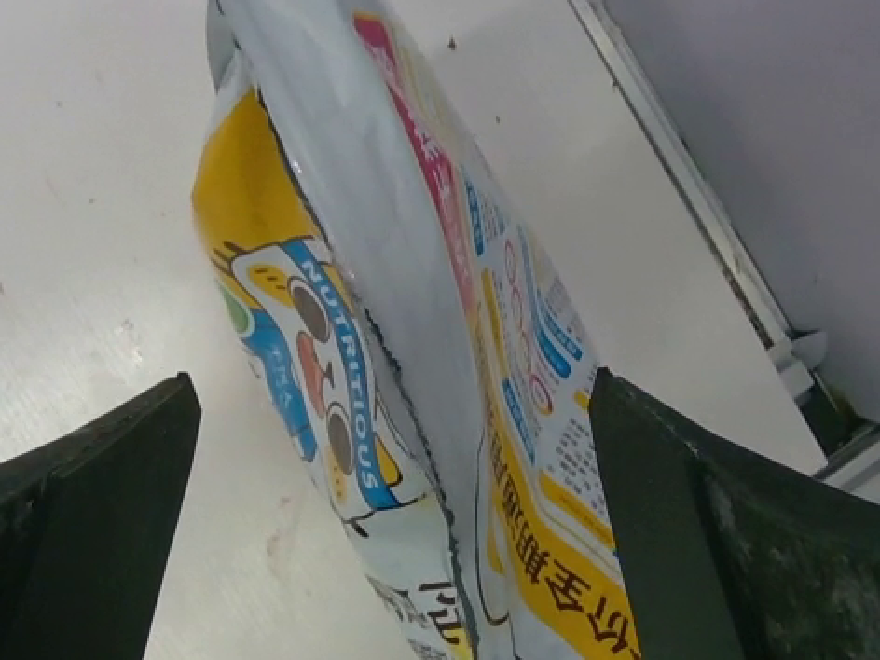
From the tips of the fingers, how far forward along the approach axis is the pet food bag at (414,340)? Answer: 2.8 centimeters.
